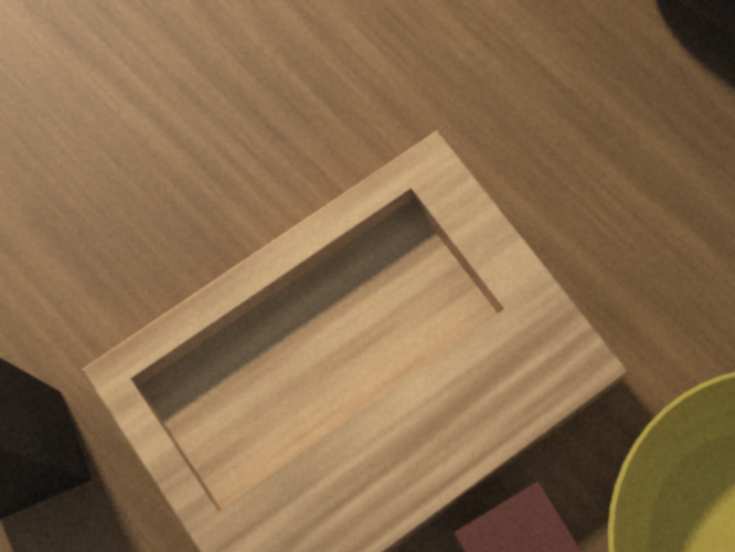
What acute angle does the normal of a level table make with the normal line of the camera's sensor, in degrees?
17
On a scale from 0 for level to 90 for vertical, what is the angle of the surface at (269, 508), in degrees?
0
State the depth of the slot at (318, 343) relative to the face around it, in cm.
1
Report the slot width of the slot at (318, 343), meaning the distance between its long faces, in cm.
5
